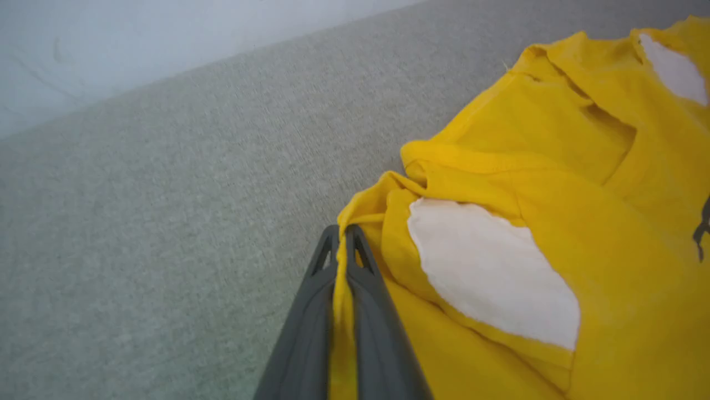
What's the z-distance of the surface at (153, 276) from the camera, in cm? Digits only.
13.6
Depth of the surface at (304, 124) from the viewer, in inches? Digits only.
7.4
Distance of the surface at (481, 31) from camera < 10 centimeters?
nope
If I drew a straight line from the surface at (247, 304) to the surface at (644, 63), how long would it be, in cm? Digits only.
30.3
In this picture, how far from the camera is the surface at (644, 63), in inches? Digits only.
7.3
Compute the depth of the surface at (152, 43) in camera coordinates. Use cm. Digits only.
31.1
